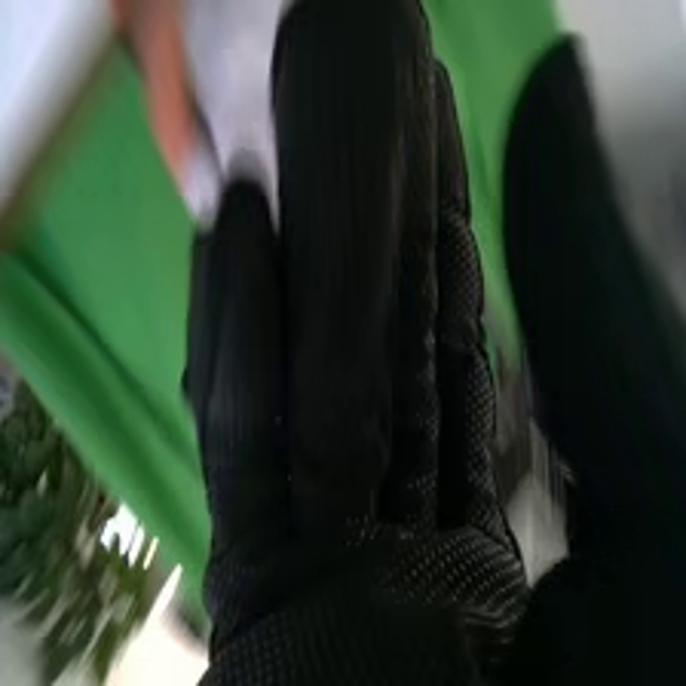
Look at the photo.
Query: Give me the range from the camera to point (26, 552). Use m. Just the number.
Result: 1.72
Query: Check whether the distance from the camera to point (32, 632) exceeds 1 m.
Result: Yes
Query: how far between point (32, 632) and point (26, 552)
Use m. Just the number.
Result: 0.22
